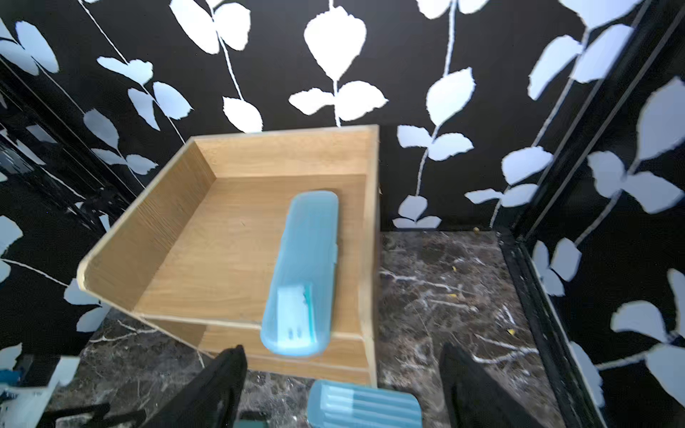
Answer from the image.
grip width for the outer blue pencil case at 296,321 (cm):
7.4
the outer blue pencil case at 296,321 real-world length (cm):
20.7
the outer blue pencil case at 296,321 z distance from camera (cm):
24.9
